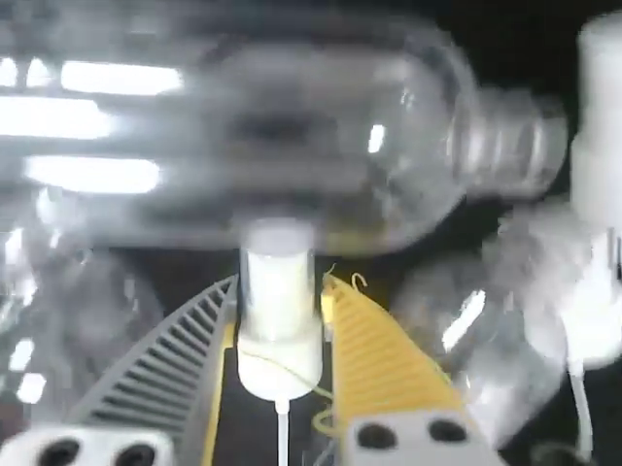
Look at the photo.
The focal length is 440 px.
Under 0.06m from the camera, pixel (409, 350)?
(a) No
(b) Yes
a
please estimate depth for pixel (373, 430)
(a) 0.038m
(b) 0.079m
b
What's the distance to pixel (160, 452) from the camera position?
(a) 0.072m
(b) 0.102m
a
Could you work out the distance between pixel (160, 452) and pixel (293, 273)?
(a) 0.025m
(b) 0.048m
b
